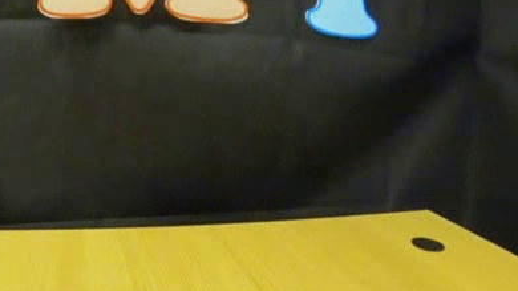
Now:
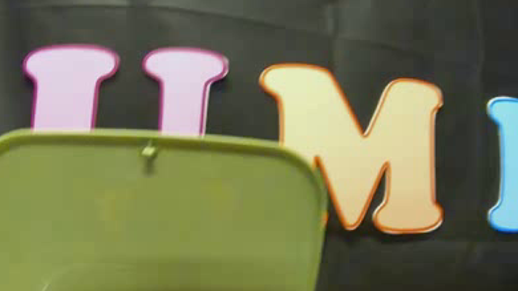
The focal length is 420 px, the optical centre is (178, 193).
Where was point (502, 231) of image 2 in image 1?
[326, 34]
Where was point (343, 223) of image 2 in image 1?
[130, 8]
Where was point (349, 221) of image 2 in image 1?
[137, 5]
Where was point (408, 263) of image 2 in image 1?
[215, 55]
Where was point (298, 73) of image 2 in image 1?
out of view
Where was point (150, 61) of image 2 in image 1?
out of view
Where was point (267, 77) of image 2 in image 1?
out of view
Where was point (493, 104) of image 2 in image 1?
out of view
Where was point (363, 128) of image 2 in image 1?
out of view
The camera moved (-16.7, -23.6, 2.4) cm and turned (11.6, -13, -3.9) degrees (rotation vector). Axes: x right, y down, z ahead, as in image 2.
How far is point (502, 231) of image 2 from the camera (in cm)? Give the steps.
Same point in image 1: (326, 34)
Lens distortion: too large to triangulate
Depth by eye ≈ 60.1 cm
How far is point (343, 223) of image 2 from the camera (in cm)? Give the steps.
Same point in image 1: (130, 8)
Lens distortion: too large to triangulate
Depth by eye ≈ 60.3 cm
